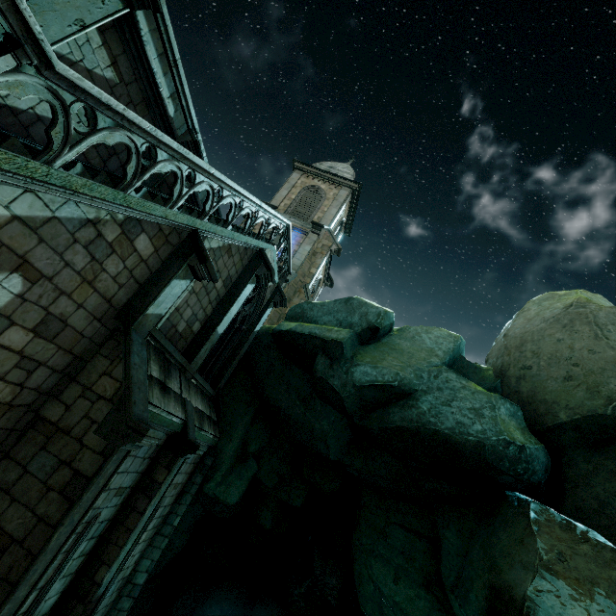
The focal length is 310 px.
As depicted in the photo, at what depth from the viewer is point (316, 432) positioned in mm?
9930

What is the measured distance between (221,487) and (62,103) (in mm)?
11939

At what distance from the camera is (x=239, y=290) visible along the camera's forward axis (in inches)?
386

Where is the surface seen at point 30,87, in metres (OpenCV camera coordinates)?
(-2.93, -2.33, 3.25)

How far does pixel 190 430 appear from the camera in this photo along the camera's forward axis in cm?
791

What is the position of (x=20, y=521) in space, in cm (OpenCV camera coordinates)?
(-402, 298, 430)

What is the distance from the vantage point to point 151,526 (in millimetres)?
9336

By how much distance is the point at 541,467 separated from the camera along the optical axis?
7.28m

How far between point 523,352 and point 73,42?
1218 cm

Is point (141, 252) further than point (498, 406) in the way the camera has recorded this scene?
No

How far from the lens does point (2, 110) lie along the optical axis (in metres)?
5.07

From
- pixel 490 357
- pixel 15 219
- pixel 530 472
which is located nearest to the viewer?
pixel 15 219

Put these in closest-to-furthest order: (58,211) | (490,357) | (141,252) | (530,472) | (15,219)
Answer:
(15,219)
(58,211)
(141,252)
(530,472)
(490,357)

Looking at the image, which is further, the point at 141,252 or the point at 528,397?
the point at 528,397

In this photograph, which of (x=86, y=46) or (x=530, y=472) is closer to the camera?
(x=86, y=46)

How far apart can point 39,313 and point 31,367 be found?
91cm

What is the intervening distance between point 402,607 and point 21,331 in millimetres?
12450

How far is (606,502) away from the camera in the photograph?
6273 millimetres

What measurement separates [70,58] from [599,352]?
12.4 metres

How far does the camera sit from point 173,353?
7.46 m

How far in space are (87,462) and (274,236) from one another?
8.54 metres

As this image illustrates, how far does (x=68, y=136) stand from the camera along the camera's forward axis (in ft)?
12.3

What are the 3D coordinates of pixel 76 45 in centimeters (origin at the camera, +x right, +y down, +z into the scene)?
(-424, -480, 564)
